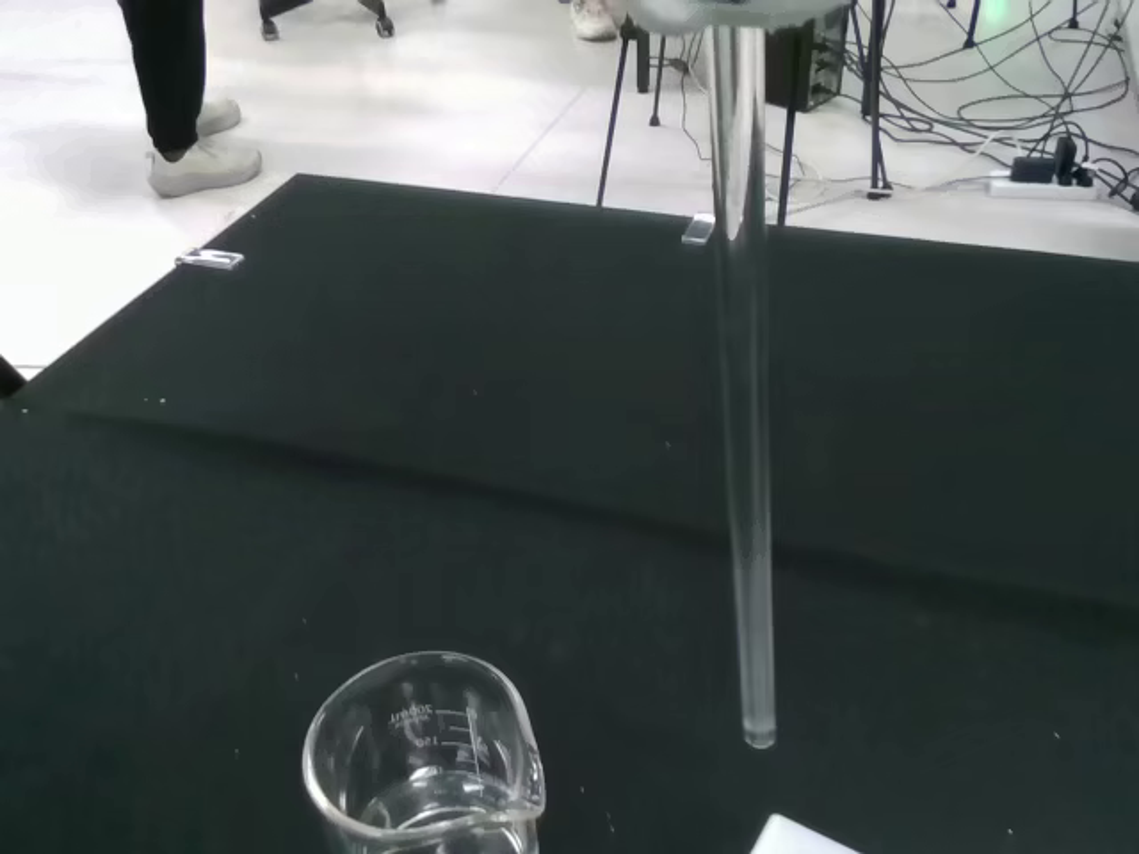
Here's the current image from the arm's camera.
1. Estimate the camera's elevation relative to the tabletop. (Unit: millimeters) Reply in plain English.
The camera is at 369 mm.
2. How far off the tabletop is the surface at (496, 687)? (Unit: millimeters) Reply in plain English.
It's 94 mm up.
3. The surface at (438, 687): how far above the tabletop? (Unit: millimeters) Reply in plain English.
Its height is 84 mm.
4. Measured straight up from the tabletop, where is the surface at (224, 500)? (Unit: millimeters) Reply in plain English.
Its height is 0 mm.
